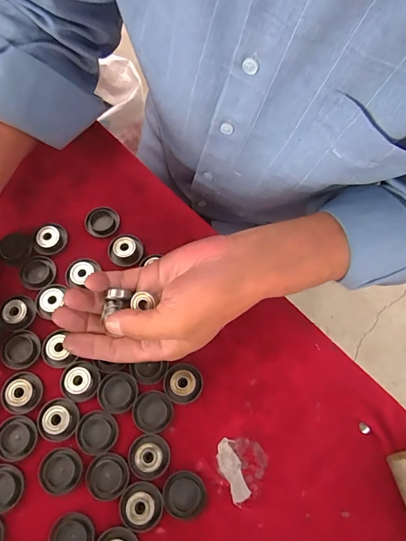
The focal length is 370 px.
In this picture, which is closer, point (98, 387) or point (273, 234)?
point (273, 234)

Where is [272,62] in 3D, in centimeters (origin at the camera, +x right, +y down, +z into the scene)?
(4.6, -13.7, 24.6)

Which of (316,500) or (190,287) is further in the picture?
(316,500)

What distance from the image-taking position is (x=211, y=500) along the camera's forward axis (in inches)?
11.73

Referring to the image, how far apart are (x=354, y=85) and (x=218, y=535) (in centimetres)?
33.5

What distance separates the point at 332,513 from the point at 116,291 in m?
0.245

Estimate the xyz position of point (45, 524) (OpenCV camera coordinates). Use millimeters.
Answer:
(-120, 194, 286)

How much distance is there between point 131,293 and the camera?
300 millimetres

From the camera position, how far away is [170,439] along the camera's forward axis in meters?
0.314

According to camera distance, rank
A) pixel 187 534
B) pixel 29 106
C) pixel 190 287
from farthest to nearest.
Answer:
pixel 29 106, pixel 187 534, pixel 190 287

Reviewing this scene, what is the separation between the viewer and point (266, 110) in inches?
11.32

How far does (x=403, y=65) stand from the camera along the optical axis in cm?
20.9

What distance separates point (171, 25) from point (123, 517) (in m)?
0.373

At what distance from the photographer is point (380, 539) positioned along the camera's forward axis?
28.7cm

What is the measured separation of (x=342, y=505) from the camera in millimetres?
298

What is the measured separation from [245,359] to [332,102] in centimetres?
21.7

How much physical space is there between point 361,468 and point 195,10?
36.9cm

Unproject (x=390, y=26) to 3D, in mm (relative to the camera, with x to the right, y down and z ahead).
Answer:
(99, -128, 196)

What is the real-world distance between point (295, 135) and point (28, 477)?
340 millimetres

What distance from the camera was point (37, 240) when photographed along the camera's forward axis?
14.26 inches

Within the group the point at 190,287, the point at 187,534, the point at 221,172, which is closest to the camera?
the point at 190,287

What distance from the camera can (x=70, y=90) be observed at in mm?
357

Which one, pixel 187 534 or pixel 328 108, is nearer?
pixel 328 108
